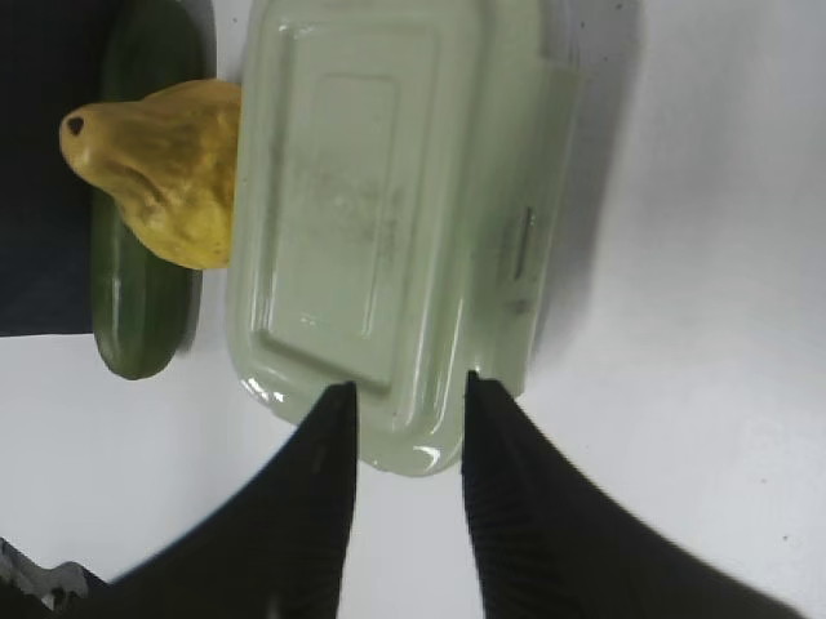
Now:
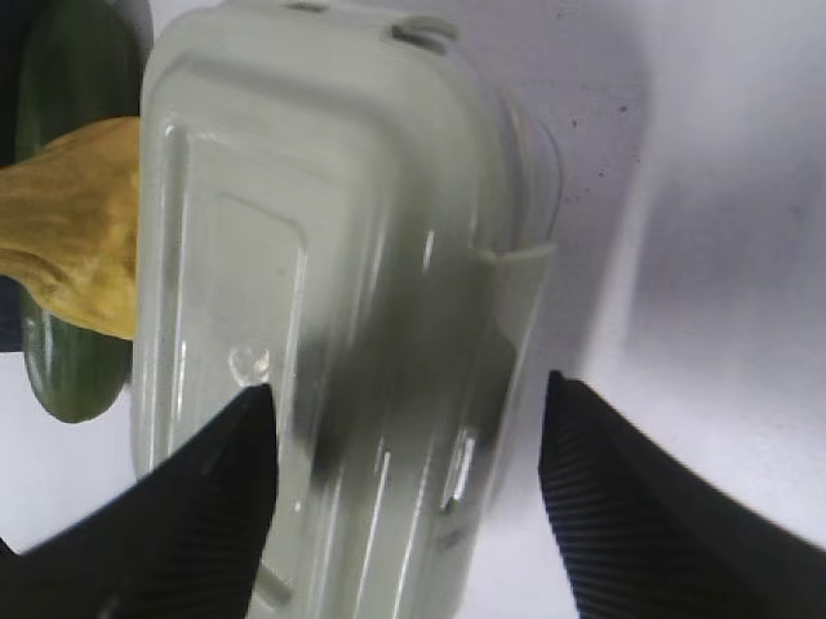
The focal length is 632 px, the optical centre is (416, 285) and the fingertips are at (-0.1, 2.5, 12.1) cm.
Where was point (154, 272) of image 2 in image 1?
[262, 152]
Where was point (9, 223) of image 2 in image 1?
[131, 141]
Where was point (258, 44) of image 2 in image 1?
out of view
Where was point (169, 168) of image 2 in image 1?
[279, 63]
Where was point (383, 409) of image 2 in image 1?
[465, 201]
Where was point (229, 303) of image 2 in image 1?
[337, 159]
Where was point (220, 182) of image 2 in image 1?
[323, 66]
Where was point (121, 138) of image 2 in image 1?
[207, 88]
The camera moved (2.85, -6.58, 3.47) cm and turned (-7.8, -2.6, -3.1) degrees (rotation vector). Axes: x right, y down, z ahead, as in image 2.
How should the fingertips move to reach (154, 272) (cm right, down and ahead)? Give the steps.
Same point in image 1: (262, 152)
Lens distortion: small
Corrected for the turn = (262, 152) rotated by (7.8, 2.6, 3.1) degrees = (297, 53)
Shift in y = 53 - 272 = -219 px
Pixels from centre = 53 - 285 = -232 px
Depth = (focal length * move down - pixels from centre * move ahead) / shift = (632 * (-6.58) - (-232) * 3.47) / (-219) = (-4158.56 - (-805.04)) / (-219) = -3353.52 / (-219) = 15.3 cm
Right of the camera = (x - centre x) * depth / focal length = (154 - 416) * 15.3 / 632 = -6.3 cm
Down from the camera = (y - centre y) * depth / focal length = (272 - 285) * 15.3 / 632 = -0.3 cm
Offset = (right, down, depth) - fingertips = (-6.3, -0.3, 15.3) - (-0.1, 2.5, 12.1) = (-6.2, -2.8, 3.2) cm
If I closed now, would that point be between the fingertips? no
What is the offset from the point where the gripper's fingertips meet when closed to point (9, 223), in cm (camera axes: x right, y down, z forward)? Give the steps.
Same point in image 1: (131, 141)
Lens distortion: small
Corrected for the turn = (131, 141) rotated by (7.8, 2.6, 3.1) degrees = (164, 36)
Shift in y = 36 - 223 = -187 px
Pixels from centre = 36 - 285 = -249 px
Depth = (focal length * move down - pixels from centre * move ahead) / shift = (632 * (-6.58) - (-249) * 3.47) / (-187) = (-4158.56 - (-864.03)) / (-187) = -3294.53 / (-187) = 17.6 cm
Right of the camera = (x - centre x) * depth / focal length = (9 - 416) * 17.6 / 632 = -11.3 cm
Down from the camera = (y - centre y) * depth / focal length = (223 - 285) * 17.6 / 632 = -1.7 cm
Offset = (right, down, depth) - fingertips = (-11.3, -1.7, 17.6) - (-0.1, 2.5, 12.1) = (-11.2, -4.2, 5.5) cm
If I closed now, would that point be between the fingertips? no
